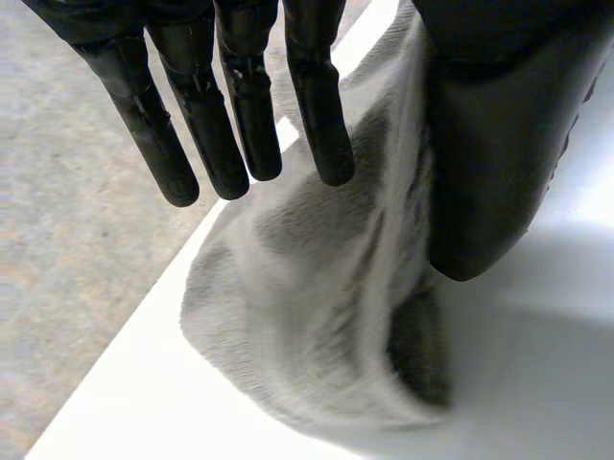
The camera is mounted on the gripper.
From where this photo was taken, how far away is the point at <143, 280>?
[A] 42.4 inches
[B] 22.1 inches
[B] 22.1 inches

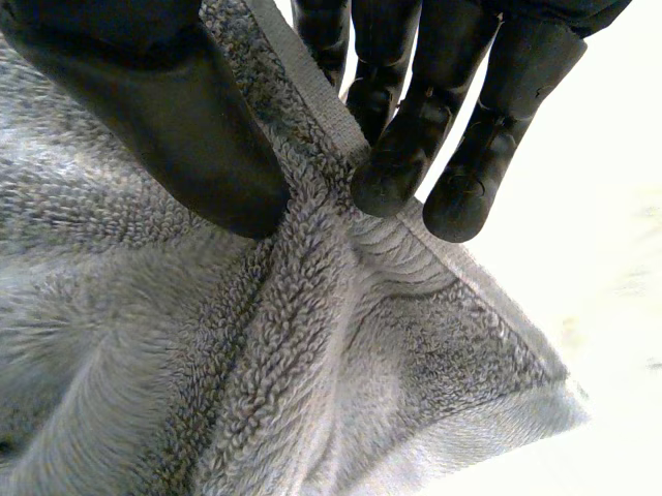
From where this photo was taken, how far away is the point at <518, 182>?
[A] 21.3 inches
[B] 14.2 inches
[A] 21.3 inches

